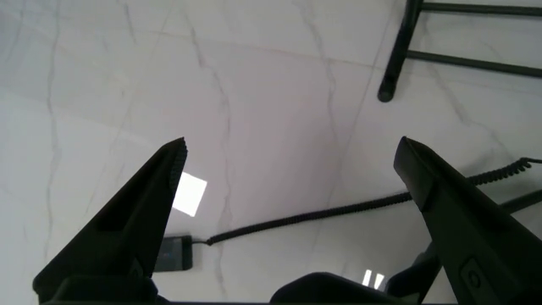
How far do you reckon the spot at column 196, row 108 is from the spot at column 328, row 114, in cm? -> approx. 42.7 cm
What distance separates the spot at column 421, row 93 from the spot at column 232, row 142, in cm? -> approx. 53.5 cm
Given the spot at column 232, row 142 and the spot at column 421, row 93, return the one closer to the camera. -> the spot at column 421, row 93
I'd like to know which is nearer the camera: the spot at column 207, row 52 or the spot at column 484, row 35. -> the spot at column 484, row 35
